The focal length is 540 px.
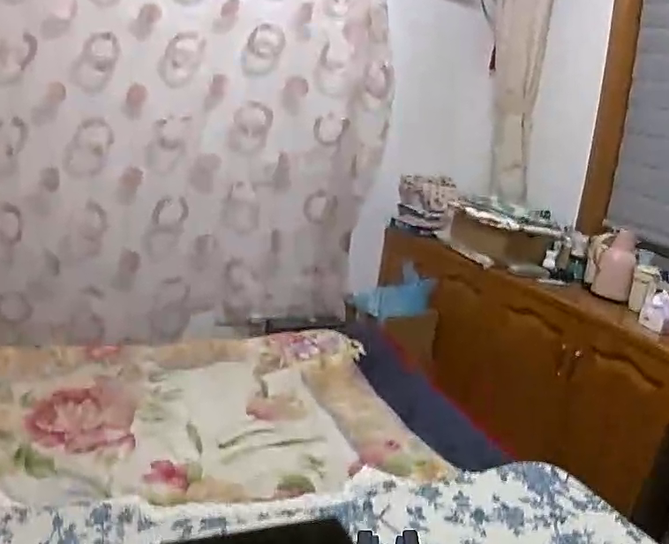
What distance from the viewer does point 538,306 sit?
1668 mm

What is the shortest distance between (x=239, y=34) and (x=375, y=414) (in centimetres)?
156.0

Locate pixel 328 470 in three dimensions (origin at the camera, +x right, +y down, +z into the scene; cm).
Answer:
(-1.4, 36.4, 95.8)

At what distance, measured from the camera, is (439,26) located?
2.315 metres

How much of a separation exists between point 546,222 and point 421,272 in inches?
21.79

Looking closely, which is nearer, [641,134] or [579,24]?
[641,134]

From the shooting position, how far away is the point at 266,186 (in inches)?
85.95

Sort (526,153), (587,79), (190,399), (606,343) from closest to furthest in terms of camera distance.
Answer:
1. (190,399)
2. (606,343)
3. (587,79)
4. (526,153)

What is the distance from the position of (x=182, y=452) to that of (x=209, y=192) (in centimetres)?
131.7

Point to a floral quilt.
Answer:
[141, 419]

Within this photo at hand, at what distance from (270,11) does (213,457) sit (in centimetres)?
173.7

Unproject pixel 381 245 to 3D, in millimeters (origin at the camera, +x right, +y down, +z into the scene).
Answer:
(213, -126, 2498)

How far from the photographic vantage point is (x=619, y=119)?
188.1cm

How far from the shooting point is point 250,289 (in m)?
2.263

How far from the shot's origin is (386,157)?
7.827ft

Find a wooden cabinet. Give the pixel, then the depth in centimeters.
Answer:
(655, 374), 126.1 centimeters

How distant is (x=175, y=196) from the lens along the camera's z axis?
2040mm

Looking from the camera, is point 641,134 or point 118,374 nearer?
point 118,374

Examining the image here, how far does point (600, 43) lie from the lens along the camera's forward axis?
1900 mm
